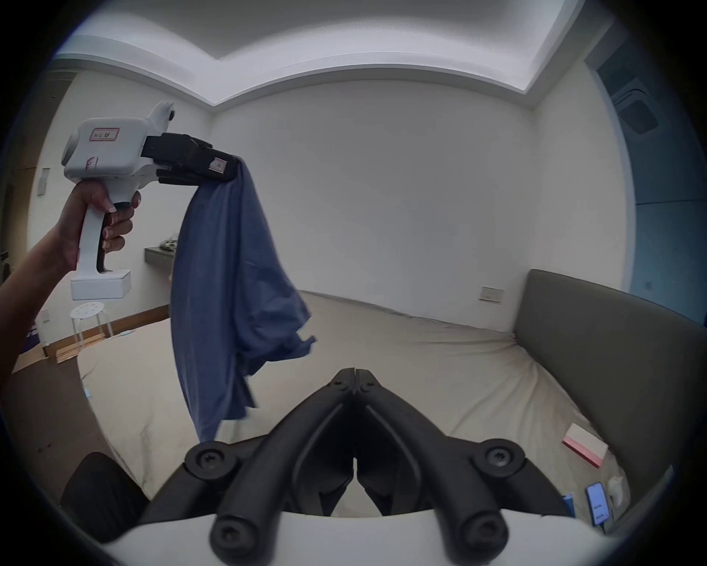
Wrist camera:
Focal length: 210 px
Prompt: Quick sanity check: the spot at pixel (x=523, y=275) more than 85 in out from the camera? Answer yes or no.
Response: No

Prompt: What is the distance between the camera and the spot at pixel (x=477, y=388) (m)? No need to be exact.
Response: Roughly 0.66 m

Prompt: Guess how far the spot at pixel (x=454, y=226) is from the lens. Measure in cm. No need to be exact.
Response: Roughly 128 cm

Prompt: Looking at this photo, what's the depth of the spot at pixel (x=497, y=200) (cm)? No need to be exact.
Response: Roughly 117 cm

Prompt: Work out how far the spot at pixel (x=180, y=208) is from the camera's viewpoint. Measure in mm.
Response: Roughly 1645 mm

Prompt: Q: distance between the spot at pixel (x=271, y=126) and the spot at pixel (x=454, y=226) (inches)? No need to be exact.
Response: Roughly 69 in

